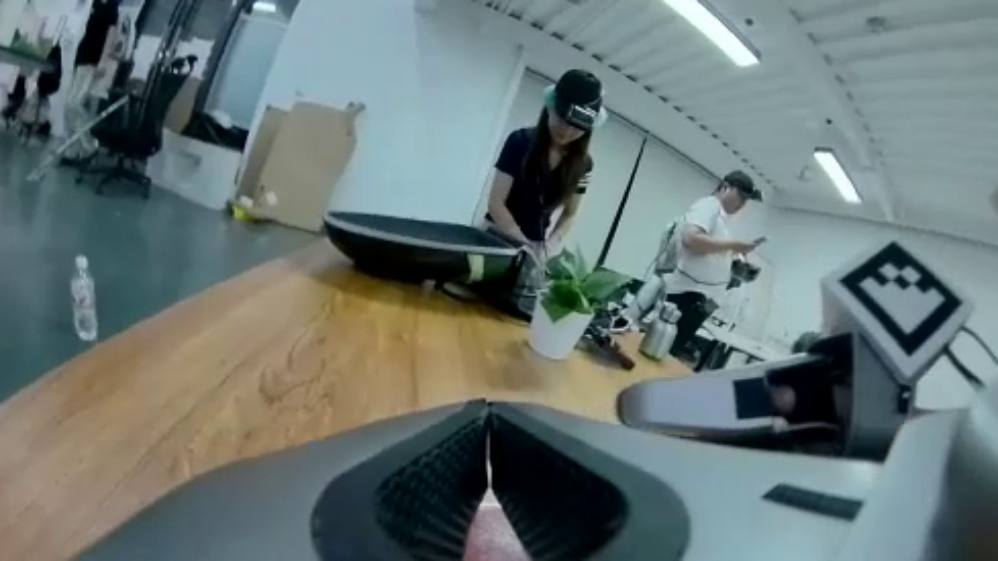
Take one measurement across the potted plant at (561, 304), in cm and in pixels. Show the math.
Actual size ≈ 17.0 cm
Edge pixels: (530, 344), (588, 270)
Size in pixels = √((588 − 530)² + (344 − 270)²) = 94 px
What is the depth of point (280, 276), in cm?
46.3
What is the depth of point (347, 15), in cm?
251.7
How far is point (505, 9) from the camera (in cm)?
265.3
